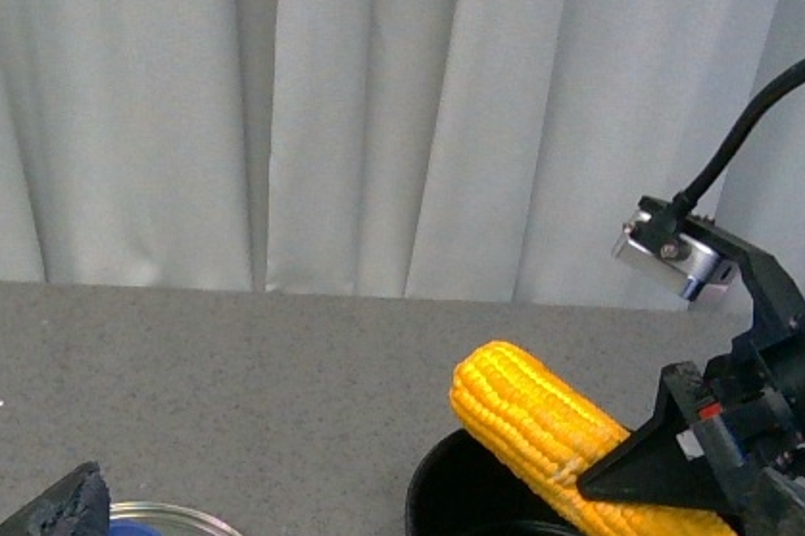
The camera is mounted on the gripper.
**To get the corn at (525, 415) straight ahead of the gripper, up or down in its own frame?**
It's down.

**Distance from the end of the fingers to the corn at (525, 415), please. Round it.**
About 0.25 metres straight-line.

